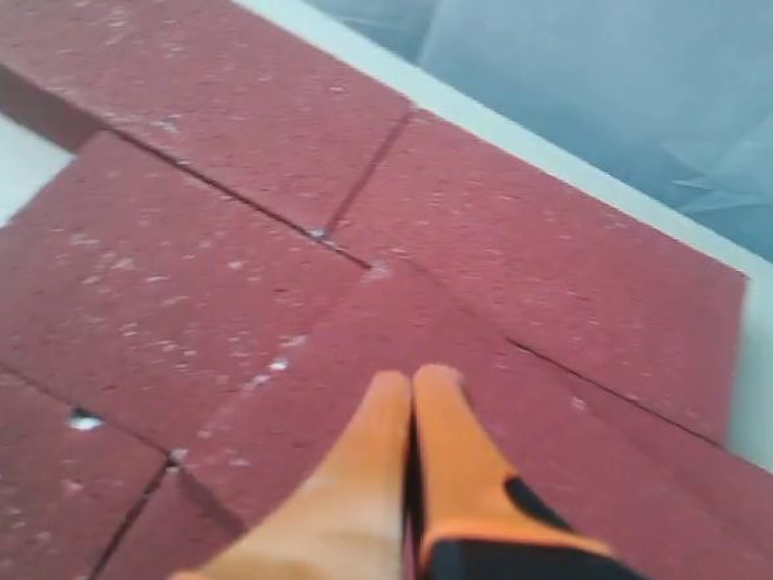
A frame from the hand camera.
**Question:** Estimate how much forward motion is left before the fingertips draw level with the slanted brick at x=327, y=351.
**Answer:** The slanted brick at x=327, y=351: 4.8 inches.

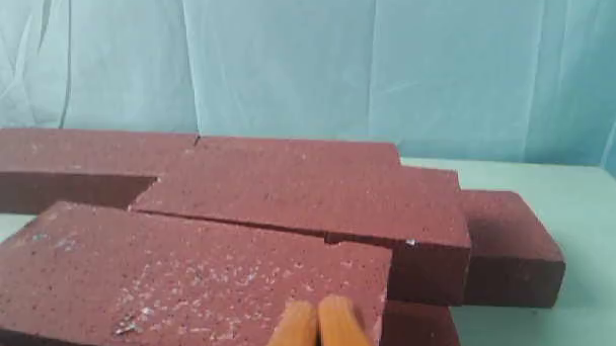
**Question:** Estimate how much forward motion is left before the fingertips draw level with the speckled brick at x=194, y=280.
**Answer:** The speckled brick at x=194, y=280: 5.9 inches.

